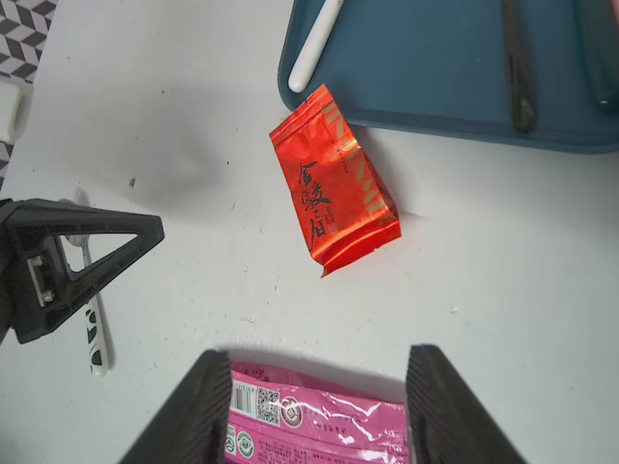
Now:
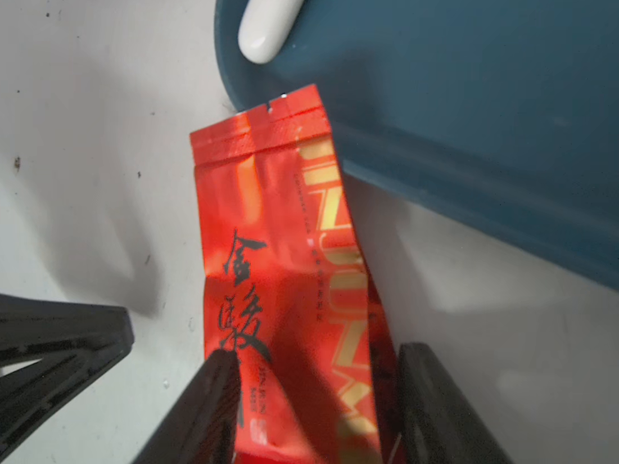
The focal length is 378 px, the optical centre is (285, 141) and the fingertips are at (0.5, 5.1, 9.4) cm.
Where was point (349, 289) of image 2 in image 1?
[355, 156]
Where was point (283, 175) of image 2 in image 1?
[317, 128]
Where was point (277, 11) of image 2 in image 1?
[307, 67]
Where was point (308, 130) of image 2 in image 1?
[325, 103]
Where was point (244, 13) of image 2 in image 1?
[291, 71]
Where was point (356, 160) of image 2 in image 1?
[351, 117]
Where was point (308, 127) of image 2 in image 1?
[324, 102]
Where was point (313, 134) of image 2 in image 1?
[327, 104]
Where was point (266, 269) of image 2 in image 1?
[318, 171]
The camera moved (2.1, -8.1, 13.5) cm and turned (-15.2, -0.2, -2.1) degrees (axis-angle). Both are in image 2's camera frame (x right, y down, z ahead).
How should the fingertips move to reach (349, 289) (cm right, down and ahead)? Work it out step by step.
Same point in image 1: (355, 156)
Lens distortion: small
Without the rotation = (355, 156) rotated by (15.2, 0.2, 2.1) degrees = (359, 57)
Disparity in y = 57 − 289 = -232 px
Pixels from centre = 57 − 141 = -84 px
Depth = (focal length × move down − pixels from centre × move ahead) / disparity = (378 × (-8.1) − (-84) × 13.5) / (-232) = (-3061.8 − (-1134)) / (-232) = -1927.8 / (-232) = 8.3 cm
Right of the camera ≈ 1.4 cm
Down from the camera ≈ 3.0 cm
Offset = (right, down, depth) − fingertips = (1.4, 3.0, 8.3) − (0.5, 5.1, 9.4) = (0.9, -2.1, -1.1) cm
Between the fingers? no
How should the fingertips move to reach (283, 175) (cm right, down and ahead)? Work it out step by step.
Same point in image 1: (317, 128)
Lens distortion: small
Without the rotation = (317, 128) rotated by (15.2, 0.2, 2.1) degrees = (322, 26)
Disparity in y = 26 − 175 = -149 px
Pixels from centre = 26 − 141 = -115 px
Depth = (focal length × move down − pixels from centre × move ahead) / disparity = (378 × (-8.1) − (-115) × 13.5) / (-149) = (-3061.8 − (-1552.5)) / (-149) = -1509.3 / (-149) = 10.1 cm
Right of the camera = (x − centre x) × depth / focal length = (283 − 285) × 10.1 / 378 = -0.1 cm
Down from the camera = (y − centre y) × depth / focal length = (175 − 141) × 10.1 / 378 = 0.9 cm
Offset = (right, down, depth) − fingertips = (-0.1, 0.9, 10.1) − (0.5, 5.1, 9.4) = (-0.6, -4.2, 0.7) cm
Between the fingers? no
